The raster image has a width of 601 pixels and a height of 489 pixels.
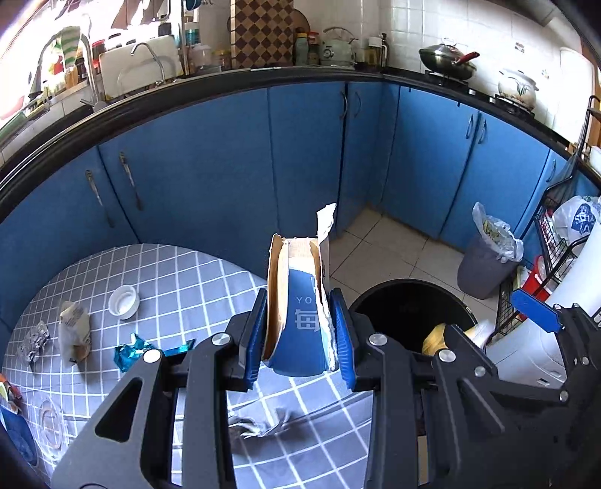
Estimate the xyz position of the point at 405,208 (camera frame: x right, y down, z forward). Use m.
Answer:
(0.568, -0.185, 1.152)

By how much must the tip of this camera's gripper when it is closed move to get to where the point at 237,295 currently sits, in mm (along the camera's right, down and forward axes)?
(-60, 16, 84)

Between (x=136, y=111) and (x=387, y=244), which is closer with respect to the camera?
(x=136, y=111)

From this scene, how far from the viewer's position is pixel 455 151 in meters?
0.79

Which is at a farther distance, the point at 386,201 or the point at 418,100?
the point at 386,201

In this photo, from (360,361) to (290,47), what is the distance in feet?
3.82

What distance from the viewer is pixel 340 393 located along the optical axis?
0.15 m

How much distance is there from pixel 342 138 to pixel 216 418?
2.849ft

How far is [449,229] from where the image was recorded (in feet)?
3.37

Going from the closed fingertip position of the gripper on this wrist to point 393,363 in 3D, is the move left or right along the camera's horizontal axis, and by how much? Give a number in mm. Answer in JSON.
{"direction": "right", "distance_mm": 30}

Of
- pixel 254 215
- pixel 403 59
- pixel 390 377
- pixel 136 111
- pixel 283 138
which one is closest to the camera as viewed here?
pixel 390 377

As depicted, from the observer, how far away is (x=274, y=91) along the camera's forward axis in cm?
45.0

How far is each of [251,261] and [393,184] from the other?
2.783ft

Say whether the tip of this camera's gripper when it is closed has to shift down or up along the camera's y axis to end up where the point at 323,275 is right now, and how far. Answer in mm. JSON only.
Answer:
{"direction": "up", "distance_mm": 19}

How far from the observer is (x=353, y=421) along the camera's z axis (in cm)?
13.1

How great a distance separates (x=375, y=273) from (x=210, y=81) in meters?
0.94

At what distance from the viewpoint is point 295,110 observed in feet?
1.75

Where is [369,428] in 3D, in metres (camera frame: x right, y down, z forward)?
(0.051, 0.137, 0.125)

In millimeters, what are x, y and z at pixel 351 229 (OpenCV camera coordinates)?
(273, -70, 1202)

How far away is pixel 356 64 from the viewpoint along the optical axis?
96.9 cm

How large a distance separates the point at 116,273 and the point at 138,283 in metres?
0.05

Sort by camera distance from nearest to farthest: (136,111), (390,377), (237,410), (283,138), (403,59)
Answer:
(390,377), (237,410), (136,111), (283,138), (403,59)

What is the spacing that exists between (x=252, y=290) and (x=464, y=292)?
1.08 metres

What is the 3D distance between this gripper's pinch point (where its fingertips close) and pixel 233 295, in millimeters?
107

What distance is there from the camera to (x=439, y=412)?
4.6 centimetres

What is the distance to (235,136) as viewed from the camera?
43.8cm

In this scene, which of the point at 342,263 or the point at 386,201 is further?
the point at 386,201
